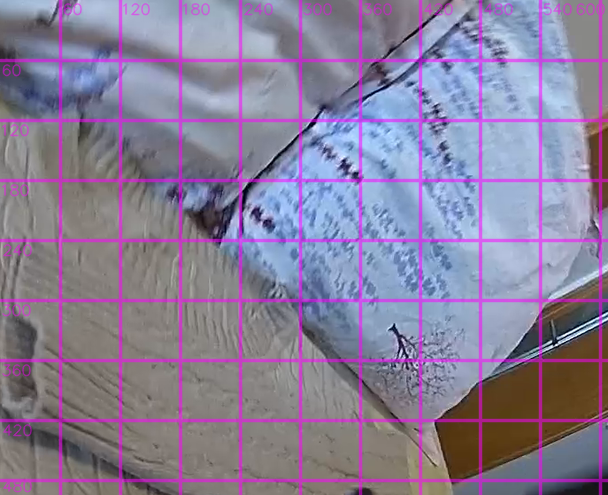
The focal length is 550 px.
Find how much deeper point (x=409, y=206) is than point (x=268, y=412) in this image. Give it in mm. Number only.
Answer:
90
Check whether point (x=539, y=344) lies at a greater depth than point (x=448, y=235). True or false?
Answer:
true
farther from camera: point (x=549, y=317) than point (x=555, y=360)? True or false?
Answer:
false
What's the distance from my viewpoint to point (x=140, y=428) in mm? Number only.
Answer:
198
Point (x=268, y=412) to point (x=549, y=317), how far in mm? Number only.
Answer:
793
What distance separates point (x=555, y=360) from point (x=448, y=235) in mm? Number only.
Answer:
1622
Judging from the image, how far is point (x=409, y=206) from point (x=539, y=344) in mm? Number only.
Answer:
1686
